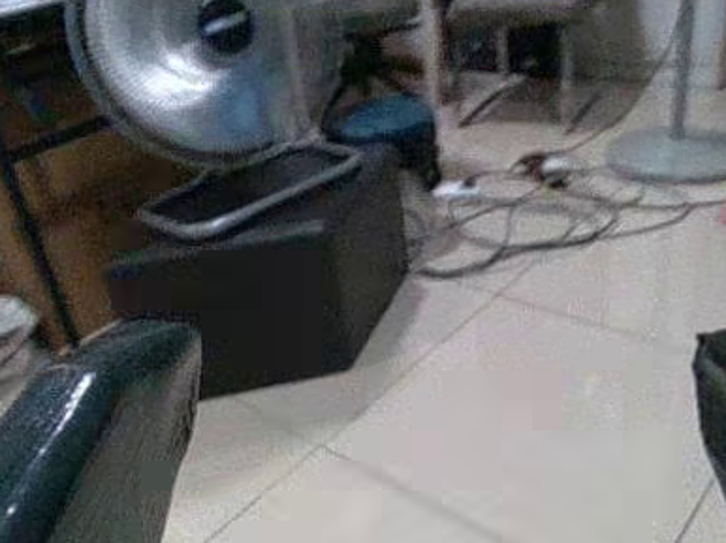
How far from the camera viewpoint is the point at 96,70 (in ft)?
3.717

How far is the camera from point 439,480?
1.109 m

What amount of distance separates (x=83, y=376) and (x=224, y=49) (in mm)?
1176

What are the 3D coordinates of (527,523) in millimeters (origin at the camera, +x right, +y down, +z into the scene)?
(224, 342, 1026)

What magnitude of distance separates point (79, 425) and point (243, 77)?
3.998 ft

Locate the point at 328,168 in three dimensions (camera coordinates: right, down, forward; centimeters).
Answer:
(-5.9, -17.9, 134.1)

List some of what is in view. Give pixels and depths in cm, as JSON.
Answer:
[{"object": "round silver fan", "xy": [198, 17], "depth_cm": 118.1}]

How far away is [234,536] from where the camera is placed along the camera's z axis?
1070 mm

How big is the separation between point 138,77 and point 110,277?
11.98 inches

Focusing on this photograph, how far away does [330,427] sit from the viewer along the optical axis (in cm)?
123.3

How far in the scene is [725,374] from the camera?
93mm

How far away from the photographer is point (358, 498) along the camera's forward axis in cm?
109.7

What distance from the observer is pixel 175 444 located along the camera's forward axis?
10.0 cm

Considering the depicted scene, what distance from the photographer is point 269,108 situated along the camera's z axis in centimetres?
126.0

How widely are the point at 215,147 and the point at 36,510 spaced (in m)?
1.198
